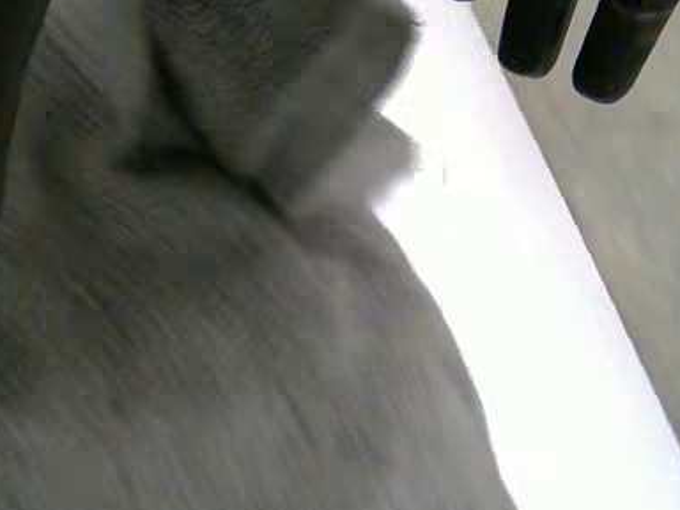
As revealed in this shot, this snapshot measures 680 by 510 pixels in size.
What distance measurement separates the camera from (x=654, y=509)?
1.460 ft

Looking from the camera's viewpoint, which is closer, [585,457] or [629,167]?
[585,457]

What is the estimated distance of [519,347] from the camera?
15.95 inches

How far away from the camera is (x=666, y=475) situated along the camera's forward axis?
49.5cm

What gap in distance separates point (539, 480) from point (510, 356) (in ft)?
0.231

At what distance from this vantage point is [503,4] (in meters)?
0.710

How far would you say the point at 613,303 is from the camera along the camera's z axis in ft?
1.979

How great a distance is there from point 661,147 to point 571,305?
18.6cm

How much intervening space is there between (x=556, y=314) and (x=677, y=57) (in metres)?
0.279

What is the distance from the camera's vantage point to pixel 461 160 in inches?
19.09

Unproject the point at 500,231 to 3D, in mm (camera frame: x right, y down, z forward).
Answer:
(108, -16, 474)

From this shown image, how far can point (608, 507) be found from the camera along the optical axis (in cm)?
39.0

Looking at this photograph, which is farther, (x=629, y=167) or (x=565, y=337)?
(x=629, y=167)

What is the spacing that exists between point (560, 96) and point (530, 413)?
1.269ft

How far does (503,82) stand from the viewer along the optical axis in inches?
27.09

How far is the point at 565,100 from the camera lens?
658 mm

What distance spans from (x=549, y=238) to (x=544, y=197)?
0.201ft

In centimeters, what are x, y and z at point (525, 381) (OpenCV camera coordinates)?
(10.1, 6.9, 38.6)

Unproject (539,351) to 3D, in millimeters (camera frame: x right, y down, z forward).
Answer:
(120, 58, 424)

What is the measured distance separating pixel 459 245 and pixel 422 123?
0.098 m
